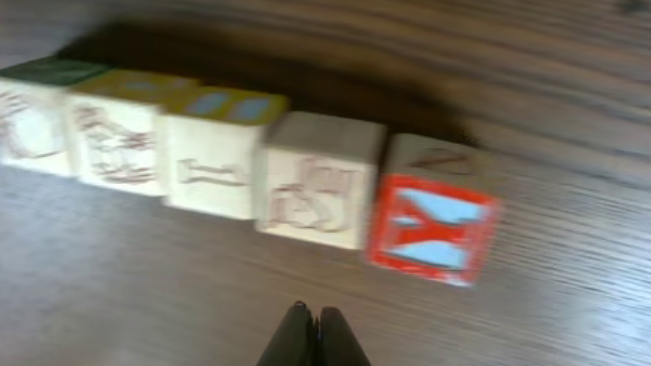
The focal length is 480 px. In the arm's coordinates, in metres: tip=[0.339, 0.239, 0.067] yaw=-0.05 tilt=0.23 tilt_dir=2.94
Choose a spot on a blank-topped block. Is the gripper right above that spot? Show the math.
Blank-topped block: at (321, 150)
Spot straight below the gripper: (348, 219)
Offset right in the picture ≈ -0.008 m
Offset up in the picture ≈ 0.020 m
Picture right, in the arm's axes = (cos(yaw), sin(yaw)) = (cos(-0.05), sin(-0.05)) = (0.999, -0.050)
Picture up, in the arm's axes = (-sin(yaw), cos(yaw)) = (0.050, 0.999)
Move = offset right × picture right + offset up × picture up = -0.008 × (0.999, -0.050) + 0.020 × (0.050, 0.999) = (-0.007, 0.020) m
New position = tip + move = (0.339, 0.239) + (-0.007, 0.020) = (0.332, 0.259) m
Distance to move = √((-0.007)² + 0.020²) = 0.021 m
Lined up (within 0.02 m)? 0.021 ≥ 0.02, so no
